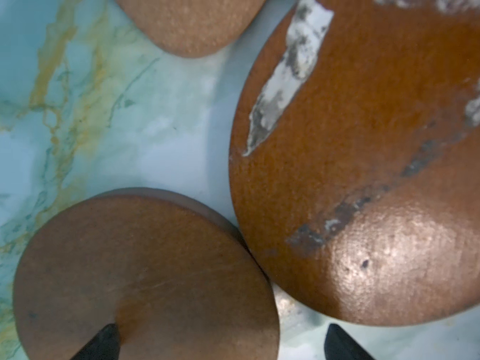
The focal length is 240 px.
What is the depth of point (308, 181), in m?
0.076
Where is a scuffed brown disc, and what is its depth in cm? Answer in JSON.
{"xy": [137, 261], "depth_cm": 8.9}
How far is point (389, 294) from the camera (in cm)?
8.4
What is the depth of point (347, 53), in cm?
6.7
